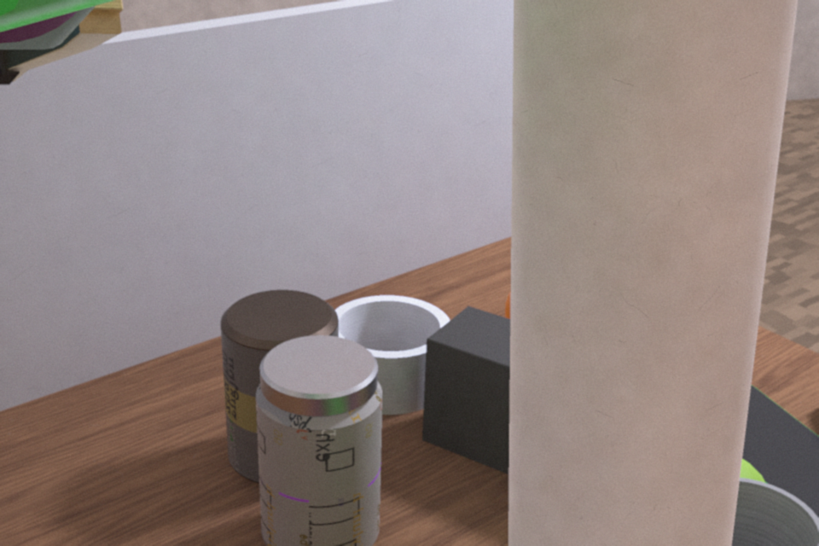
The range from the camera to the jar at 319,443 is 57.5 cm.
The distance between the lens and pixel 249,429 is 66.9 cm.
Comparing how far pixel 781,480 and pixel 714,289 are from the camera, the farther is pixel 781,480.
In this image, pixel 49,90 is behind pixel 650,162 by roughly 39.5 cm.
From where the picture was taken, pixel 408,58 is about 87.6 cm away.
distance from pixel 650,162 to pixel 501,485 is roughly 43.6 cm
As the crow flies, the jar at 319,443 to pixel 714,289 is 30.7 cm.
In camera coordinates, pixel 501,485 has a depth of 69.7 cm.
